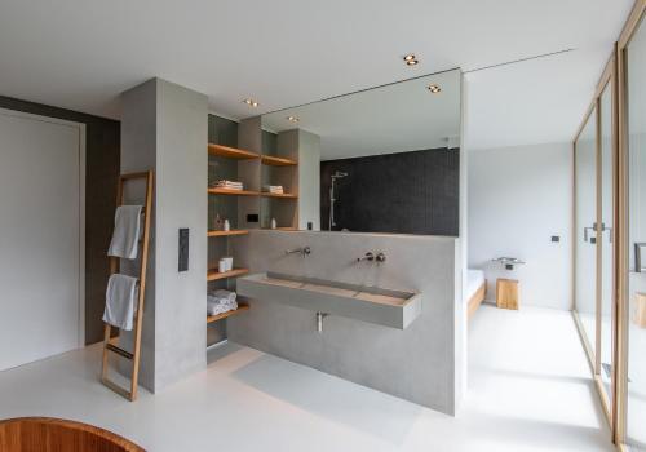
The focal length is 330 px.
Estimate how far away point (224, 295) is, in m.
3.281
